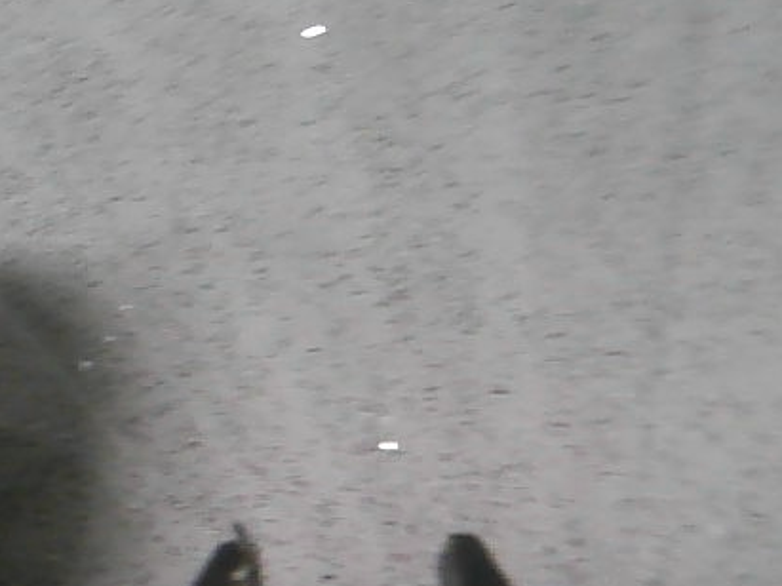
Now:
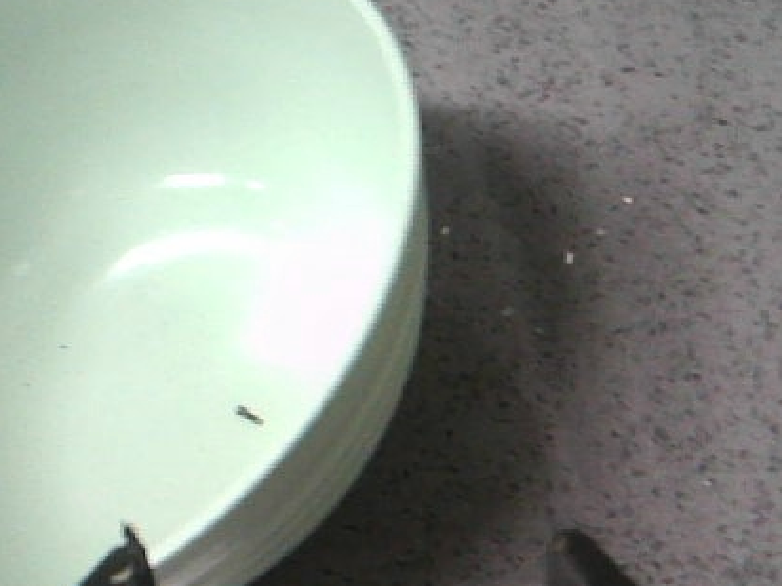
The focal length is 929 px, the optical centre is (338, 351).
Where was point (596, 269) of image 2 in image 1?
[108, 370]
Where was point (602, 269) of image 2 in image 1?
[113, 369]
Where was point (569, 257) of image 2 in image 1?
[85, 365]
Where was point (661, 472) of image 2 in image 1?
[175, 534]
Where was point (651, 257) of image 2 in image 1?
[150, 352]
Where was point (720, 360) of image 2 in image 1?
[211, 425]
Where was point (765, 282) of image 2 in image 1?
[239, 353]
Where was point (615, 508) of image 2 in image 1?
[141, 576]
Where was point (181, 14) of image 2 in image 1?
out of view
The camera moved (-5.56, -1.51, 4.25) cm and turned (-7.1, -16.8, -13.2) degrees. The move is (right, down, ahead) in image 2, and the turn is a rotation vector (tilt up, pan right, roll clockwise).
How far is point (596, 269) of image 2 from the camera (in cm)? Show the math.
In image 1: (108, 370)
Lens distortion: small
Corrected for the turn = (108, 370) rotated by (7.1, 16.8, 13.2) degrees = (397, 235)
Parallax in x = 397 − 596 = -199 px
Pixels from centre = 397 − 338 = 59 px
Depth = (focal length × move right − pixels from centre × move ahead) / parallax = (929 × (-5.56) − 59 × 4.25) / (-199) = (-5165.24 − 250.75) / (-199) = -5415.99 / (-199) = 27.2 cm
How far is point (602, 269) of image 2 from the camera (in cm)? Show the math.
In image 1: (113, 369)
Lens distortion: small
Corrected for the turn = (113, 369) rotated by (7.1, 16.8, 13.2) degrees = (402, 235)
Parallax in x = 402 − 602 = -200 px
Pixels from centre = 402 − 338 = 64 px
Depth = (focal length × move right − pixels from centre × move ahead) / parallax = (929 × (-5.56) − 64 × 4.25) / (-200) = (-5165.24 − 272) / (-200) = -5437.24 / (-200) = 27.2 cm
